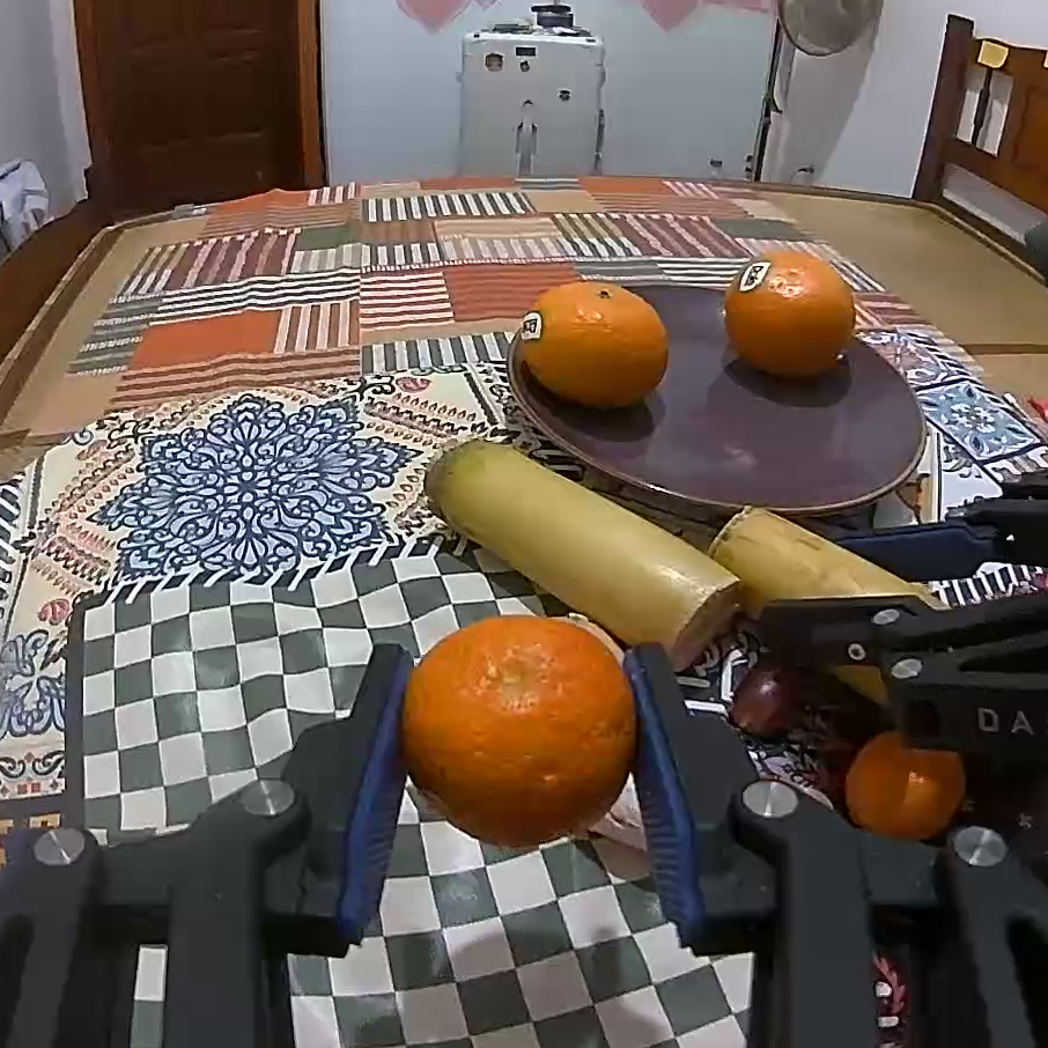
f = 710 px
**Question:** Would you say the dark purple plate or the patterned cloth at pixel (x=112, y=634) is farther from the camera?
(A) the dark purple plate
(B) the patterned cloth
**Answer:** A

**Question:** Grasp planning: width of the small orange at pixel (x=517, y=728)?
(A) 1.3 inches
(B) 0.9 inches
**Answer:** A

